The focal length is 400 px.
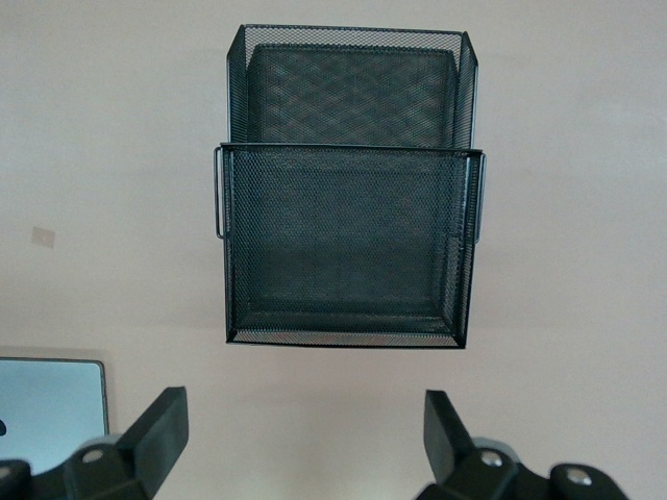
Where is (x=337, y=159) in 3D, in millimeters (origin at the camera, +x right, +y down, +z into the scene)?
(1, -119, 525)

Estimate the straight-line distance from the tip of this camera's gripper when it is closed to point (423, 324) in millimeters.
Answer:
324

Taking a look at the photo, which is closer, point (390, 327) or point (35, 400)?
point (390, 327)

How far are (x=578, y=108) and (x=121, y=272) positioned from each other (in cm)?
64.8

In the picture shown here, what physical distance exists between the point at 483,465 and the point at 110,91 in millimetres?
585

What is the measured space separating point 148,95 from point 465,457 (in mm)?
553

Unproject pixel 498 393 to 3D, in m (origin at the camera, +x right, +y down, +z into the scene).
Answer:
(0.237, 0.207, 0.585)

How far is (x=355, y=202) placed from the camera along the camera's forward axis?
0.535 meters

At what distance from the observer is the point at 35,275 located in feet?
1.819

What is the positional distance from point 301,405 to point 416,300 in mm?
227

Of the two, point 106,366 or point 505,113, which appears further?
point 106,366

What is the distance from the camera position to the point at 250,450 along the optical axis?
0.601m

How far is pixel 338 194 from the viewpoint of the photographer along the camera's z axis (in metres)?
0.533

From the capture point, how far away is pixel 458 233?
43.6cm

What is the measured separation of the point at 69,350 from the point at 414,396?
1.647ft

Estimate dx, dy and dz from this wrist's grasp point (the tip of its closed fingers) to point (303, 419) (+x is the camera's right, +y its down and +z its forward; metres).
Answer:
(-0.037, 0.187, 0.428)

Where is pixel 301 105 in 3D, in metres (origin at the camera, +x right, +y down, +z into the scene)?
(-0.044, -0.187, 0.515)

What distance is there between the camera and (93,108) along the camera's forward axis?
516 mm

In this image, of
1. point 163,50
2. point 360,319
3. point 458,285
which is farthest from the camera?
point 163,50

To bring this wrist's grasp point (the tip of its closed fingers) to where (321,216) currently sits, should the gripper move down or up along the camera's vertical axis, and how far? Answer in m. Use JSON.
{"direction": "up", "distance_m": 0.107}

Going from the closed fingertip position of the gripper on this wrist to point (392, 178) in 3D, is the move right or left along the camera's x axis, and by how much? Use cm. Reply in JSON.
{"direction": "right", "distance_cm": 8.5}

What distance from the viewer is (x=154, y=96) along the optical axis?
51.3 centimetres

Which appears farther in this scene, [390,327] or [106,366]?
[106,366]

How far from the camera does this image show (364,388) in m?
0.583

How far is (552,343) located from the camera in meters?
0.572

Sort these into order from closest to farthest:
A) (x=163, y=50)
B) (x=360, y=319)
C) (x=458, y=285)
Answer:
(x=458, y=285) → (x=360, y=319) → (x=163, y=50)

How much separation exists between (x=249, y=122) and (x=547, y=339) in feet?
1.646
